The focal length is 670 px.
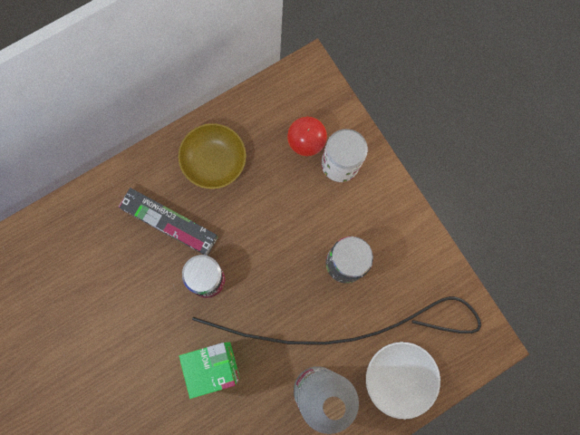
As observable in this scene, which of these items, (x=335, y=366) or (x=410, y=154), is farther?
(x=410, y=154)

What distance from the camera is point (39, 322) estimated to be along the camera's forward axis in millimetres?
1234

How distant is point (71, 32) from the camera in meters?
1.11

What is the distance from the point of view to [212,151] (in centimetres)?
129.8

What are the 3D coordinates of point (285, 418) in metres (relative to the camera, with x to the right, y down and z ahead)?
(-0.009, 0.363, 1.220)

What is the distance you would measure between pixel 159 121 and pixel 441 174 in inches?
34.28

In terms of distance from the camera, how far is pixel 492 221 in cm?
202.0

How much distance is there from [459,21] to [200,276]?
1.41 meters

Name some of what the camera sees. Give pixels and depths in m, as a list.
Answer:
- can (203, 276): 1.138 m
- jar (349, 259): 1.167 m
- bowl (212, 156): 1.296 m
- box (209, 369): 1.037 m

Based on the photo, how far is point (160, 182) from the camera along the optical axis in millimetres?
1288

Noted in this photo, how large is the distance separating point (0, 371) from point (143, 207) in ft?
1.28

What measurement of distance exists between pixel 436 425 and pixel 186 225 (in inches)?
42.24

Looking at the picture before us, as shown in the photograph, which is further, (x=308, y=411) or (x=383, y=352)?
(x=383, y=352)

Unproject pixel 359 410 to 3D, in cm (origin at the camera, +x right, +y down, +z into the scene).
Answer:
(12.6, 35.2, 122.6)

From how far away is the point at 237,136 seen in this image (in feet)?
4.17

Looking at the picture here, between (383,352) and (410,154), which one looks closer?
(383,352)

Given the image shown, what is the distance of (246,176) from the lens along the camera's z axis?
4.251 ft

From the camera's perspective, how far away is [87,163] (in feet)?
5.44
